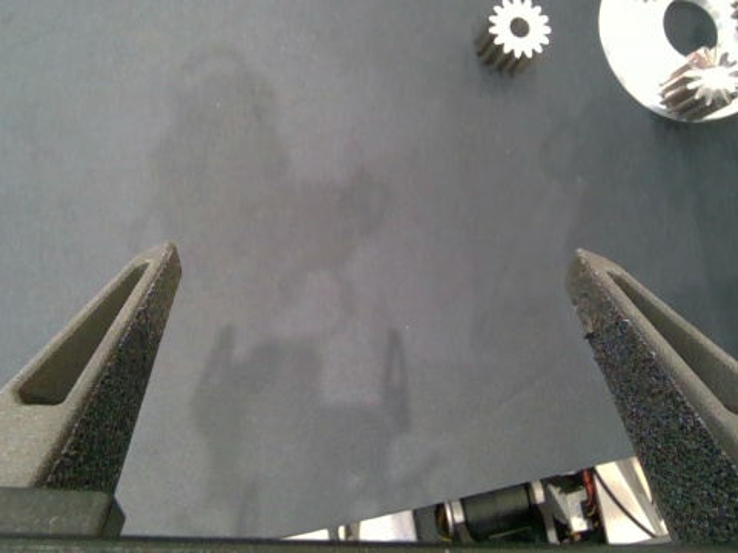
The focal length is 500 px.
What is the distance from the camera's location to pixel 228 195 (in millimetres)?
315

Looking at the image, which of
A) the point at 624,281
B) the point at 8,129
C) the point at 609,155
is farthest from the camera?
the point at 609,155

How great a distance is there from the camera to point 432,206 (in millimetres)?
341

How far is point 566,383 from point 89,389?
0.327m

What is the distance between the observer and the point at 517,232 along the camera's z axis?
35.1cm

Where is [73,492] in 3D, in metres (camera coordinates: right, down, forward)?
(-0.037, 0.027, 0.060)

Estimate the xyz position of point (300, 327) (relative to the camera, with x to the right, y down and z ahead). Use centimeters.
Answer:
(-4.4, 3.3, 31.6)

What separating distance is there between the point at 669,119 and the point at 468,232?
18.1cm

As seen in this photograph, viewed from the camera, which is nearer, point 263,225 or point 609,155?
point 263,225

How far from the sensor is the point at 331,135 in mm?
333

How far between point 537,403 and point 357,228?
16.7 centimetres

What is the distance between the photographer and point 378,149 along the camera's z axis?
1.109 ft

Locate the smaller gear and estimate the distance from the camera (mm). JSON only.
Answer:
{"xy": [515, 28], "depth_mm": 347}

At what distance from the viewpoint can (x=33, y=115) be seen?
296 mm

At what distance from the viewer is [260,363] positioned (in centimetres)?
30.9

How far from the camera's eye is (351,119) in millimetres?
336

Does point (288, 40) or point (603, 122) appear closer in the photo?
point (288, 40)

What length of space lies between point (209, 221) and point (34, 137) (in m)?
0.121
